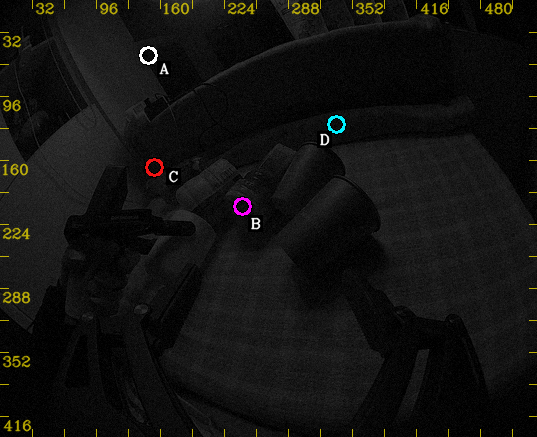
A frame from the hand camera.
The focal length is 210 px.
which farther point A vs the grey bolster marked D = point A
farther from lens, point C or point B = point C
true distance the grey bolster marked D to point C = 0.55 m
